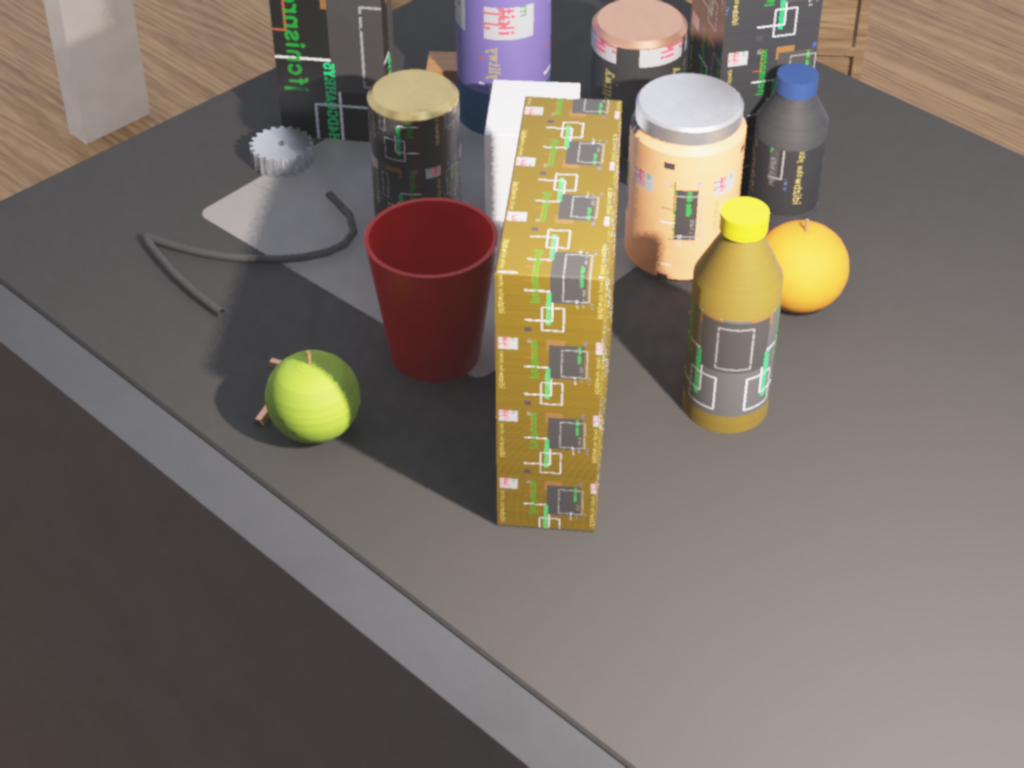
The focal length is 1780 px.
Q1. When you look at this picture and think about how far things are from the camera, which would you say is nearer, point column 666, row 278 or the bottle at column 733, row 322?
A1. the bottle at column 733, row 322

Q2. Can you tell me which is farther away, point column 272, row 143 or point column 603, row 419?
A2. point column 272, row 143

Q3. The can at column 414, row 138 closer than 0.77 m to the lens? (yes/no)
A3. no

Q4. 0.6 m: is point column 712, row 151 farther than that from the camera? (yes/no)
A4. yes

